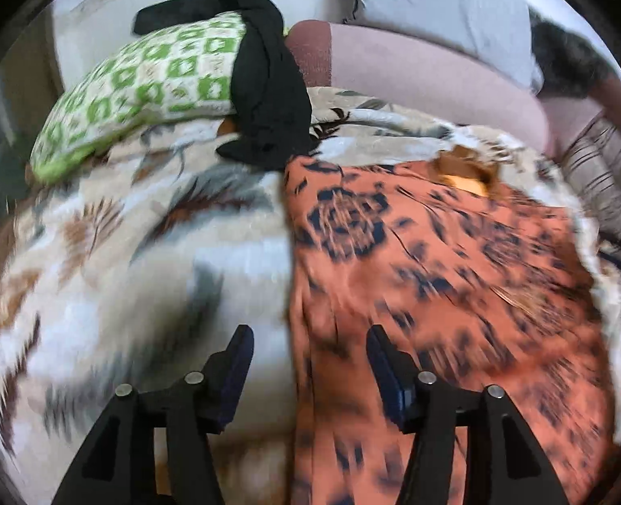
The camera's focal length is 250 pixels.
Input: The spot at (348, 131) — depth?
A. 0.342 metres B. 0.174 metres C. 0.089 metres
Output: A
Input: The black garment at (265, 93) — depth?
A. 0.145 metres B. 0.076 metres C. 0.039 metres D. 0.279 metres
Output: D
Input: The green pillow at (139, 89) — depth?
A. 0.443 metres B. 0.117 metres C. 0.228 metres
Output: C
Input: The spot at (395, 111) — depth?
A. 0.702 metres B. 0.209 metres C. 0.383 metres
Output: C
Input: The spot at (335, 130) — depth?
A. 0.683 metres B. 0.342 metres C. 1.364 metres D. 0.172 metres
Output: B
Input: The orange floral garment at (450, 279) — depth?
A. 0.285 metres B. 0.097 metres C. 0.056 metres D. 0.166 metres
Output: D
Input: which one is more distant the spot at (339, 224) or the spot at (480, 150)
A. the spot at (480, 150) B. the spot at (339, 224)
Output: A
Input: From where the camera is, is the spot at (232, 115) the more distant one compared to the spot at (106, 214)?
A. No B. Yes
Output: B
